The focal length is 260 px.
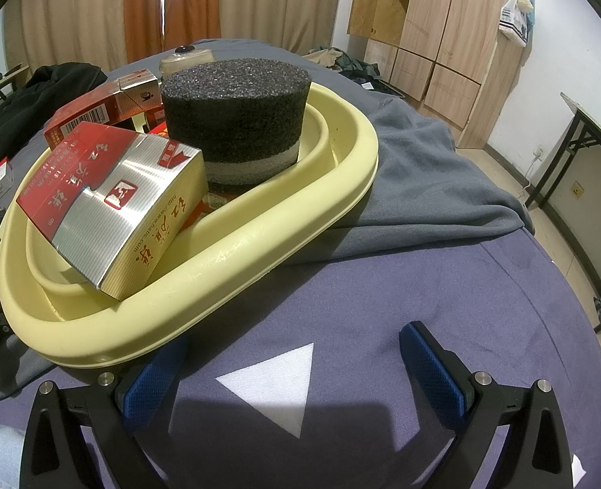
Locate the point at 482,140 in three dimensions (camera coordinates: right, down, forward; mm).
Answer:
(1253, -735, 1421)

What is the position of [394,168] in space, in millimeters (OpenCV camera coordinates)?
(67, -55, 177)

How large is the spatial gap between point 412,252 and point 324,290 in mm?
60

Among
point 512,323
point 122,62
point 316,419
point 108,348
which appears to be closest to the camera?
point 108,348

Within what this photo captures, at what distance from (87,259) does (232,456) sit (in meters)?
0.08

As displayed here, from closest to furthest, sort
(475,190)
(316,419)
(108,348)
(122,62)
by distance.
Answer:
(108,348) < (316,419) < (475,190) < (122,62)

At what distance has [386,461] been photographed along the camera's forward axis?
74 millimetres

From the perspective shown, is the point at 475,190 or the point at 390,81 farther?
the point at 390,81

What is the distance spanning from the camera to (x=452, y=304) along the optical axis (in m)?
0.12

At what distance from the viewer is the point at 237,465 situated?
0.231 feet

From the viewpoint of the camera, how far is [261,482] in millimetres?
67

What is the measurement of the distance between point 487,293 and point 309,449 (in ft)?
0.42

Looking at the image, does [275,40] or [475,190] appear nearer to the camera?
[475,190]

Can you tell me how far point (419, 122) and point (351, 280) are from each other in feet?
0.69

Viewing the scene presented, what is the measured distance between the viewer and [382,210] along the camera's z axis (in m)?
0.15

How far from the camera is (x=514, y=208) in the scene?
0.18 m

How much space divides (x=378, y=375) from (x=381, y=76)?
196.7 centimetres

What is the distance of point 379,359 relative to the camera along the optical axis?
0.10m

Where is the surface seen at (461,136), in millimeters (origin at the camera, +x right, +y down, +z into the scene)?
(976, -665, 1313)

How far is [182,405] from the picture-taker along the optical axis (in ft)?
0.27

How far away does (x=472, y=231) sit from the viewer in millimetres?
153
